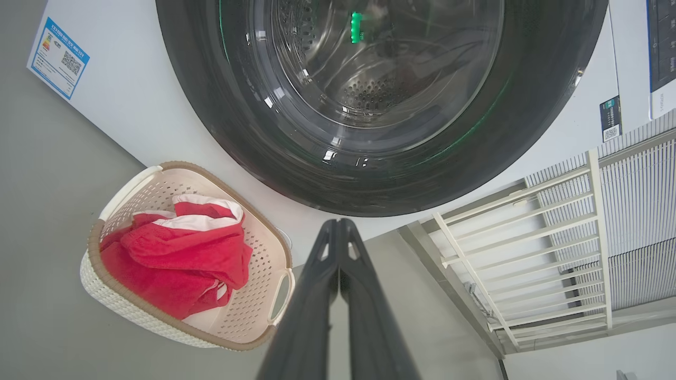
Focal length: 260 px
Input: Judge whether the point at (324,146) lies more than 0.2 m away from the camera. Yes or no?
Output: Yes.
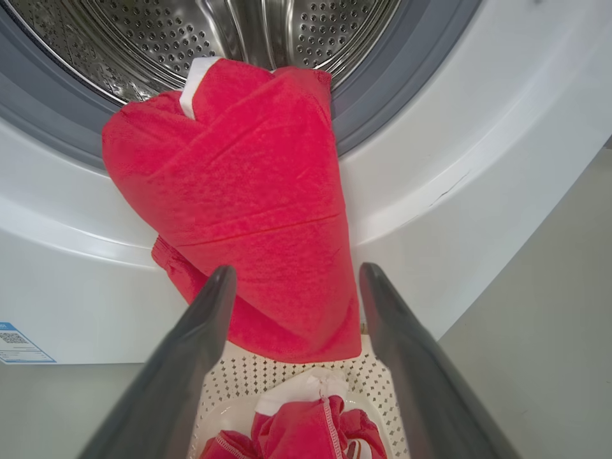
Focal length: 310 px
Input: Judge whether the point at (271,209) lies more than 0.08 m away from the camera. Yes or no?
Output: Yes.
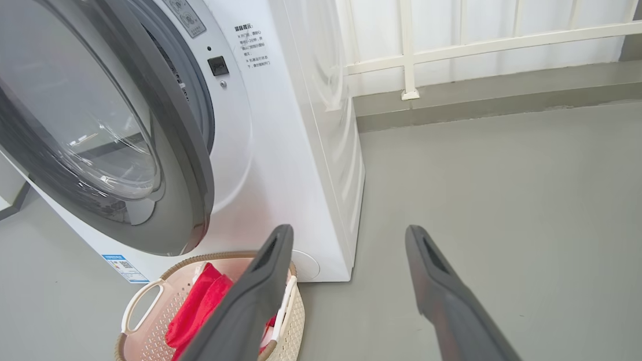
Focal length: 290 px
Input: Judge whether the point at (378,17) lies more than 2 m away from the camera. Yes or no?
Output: No.
